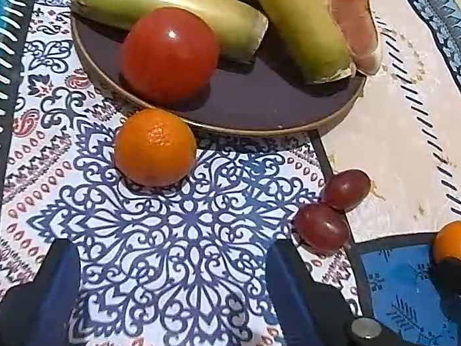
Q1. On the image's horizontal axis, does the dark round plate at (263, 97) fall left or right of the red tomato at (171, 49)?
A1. Right

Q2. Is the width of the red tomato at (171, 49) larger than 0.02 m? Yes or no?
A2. Yes

